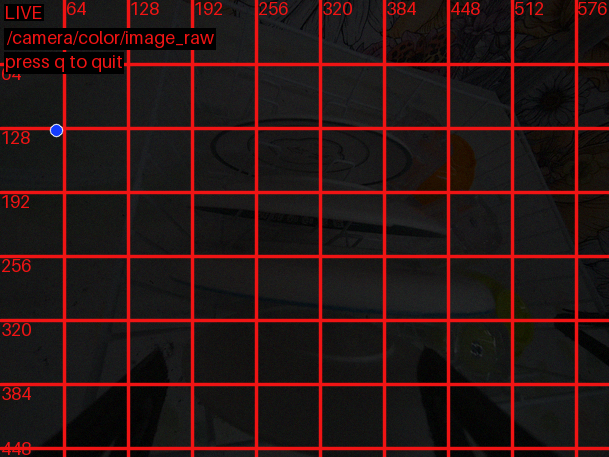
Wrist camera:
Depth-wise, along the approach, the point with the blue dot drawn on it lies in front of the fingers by 214 millimetres.
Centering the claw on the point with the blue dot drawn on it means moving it 240 millimetres to the left and 46 millimetres up.
